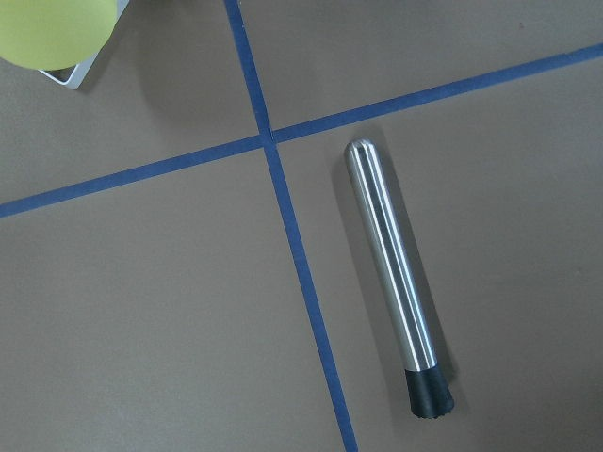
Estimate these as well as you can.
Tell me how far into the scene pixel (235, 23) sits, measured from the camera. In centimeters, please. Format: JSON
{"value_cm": 32.4}
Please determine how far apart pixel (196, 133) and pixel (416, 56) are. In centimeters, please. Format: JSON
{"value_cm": 17.4}
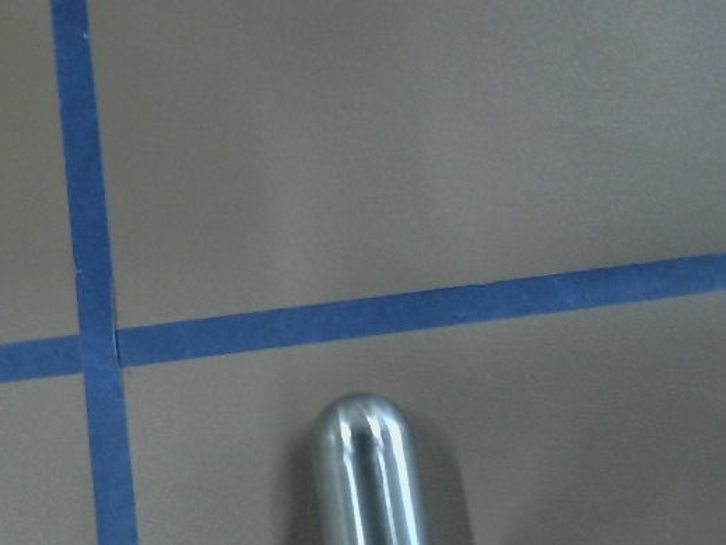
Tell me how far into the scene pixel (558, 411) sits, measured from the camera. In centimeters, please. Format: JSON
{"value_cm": 16.6}
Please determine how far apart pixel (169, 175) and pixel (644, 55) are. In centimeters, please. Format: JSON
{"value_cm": 13.0}
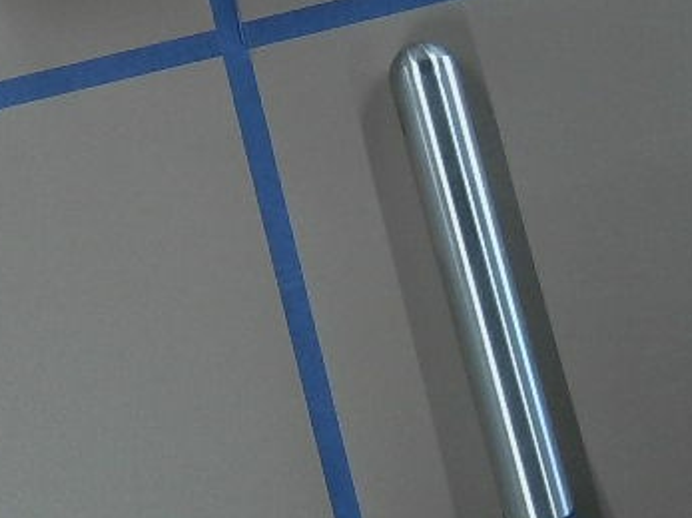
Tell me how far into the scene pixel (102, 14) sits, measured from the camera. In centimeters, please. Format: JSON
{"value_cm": 32.8}
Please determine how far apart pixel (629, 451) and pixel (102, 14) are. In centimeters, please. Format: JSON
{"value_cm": 25.4}
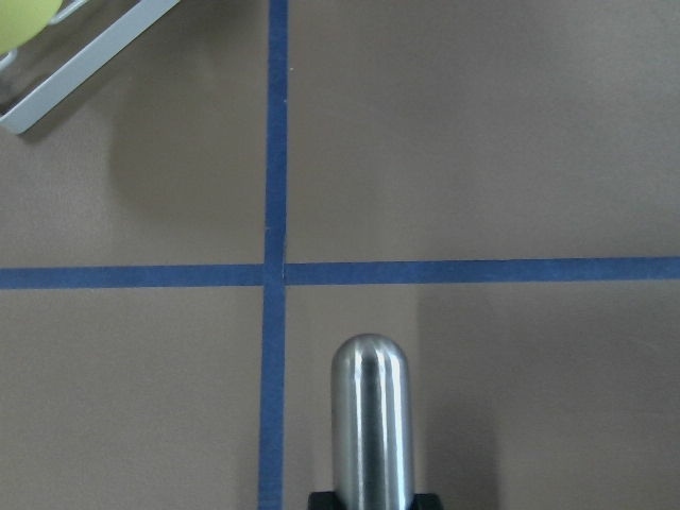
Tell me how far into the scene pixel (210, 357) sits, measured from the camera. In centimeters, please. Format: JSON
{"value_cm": 21.2}
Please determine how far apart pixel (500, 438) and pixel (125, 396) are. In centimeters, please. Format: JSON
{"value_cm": 15.6}
